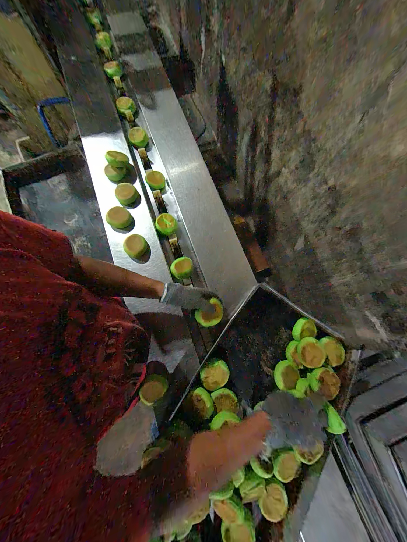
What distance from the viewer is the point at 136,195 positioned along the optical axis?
0.626 metres

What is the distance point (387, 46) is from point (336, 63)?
168 mm

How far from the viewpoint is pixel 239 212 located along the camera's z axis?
4.624ft

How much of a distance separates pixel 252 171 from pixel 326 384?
4.154 ft

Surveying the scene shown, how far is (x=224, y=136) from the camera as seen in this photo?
123.9 cm

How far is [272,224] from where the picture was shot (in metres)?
1.230

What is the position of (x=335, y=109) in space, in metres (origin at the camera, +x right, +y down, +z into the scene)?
(0.540, -0.661, 0.712)

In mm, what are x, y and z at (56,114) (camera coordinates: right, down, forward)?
(-847, -901, 1002)

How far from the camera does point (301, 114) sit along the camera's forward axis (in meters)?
0.818

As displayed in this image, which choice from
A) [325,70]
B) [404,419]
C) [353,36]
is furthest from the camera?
[325,70]

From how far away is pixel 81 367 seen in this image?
324 millimetres

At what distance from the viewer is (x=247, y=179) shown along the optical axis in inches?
50.62

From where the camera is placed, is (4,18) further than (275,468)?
Yes

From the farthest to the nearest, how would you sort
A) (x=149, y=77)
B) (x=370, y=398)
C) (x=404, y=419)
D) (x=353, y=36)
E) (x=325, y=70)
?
(x=149, y=77) > (x=325, y=70) > (x=353, y=36) > (x=370, y=398) > (x=404, y=419)

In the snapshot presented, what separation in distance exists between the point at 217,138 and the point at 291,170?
0.795m

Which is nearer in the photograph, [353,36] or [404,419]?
[404,419]

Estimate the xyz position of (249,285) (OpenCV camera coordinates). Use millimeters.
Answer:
(154, 48, 583)

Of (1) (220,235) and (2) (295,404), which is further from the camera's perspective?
(1) (220,235)

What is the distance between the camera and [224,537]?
0.425m

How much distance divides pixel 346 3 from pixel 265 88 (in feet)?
1.220

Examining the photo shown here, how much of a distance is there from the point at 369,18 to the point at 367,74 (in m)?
0.131

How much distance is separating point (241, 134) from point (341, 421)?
150.7 cm

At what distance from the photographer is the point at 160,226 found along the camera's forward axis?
64.5 cm
